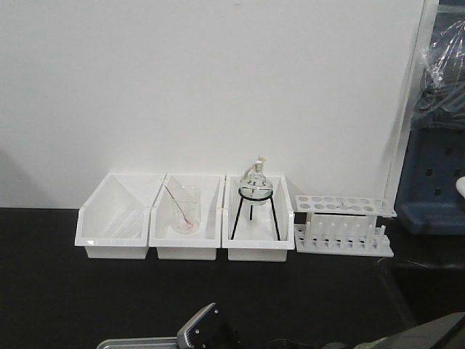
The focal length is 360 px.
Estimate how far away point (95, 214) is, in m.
0.83
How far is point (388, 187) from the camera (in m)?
0.94
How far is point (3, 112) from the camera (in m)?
0.89
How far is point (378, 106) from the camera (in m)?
0.87
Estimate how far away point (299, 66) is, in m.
0.83
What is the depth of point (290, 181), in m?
0.95
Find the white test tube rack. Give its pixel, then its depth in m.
(338, 225), 0.861 m
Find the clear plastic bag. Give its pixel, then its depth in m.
(440, 104), 0.760 m
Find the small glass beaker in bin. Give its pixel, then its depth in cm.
(187, 200), 96.3 cm
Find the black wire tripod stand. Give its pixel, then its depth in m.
(270, 198), 0.957 m
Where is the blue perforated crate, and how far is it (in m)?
(429, 201), 0.933 m
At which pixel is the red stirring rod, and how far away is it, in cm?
(189, 222), 92.3 cm
